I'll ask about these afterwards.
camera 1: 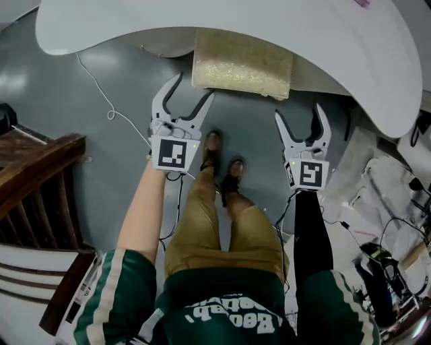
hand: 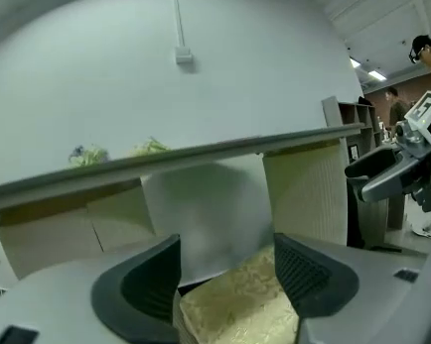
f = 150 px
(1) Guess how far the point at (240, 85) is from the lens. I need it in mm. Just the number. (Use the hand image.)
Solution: 825
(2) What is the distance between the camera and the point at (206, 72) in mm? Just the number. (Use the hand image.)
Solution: 775
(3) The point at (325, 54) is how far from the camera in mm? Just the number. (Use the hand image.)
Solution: 1126
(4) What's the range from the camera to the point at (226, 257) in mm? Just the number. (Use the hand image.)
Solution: 757
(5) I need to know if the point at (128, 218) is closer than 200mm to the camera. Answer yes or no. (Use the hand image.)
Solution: no
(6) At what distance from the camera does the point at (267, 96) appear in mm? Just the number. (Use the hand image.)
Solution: 873
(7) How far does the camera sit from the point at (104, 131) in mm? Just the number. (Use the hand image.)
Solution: 631
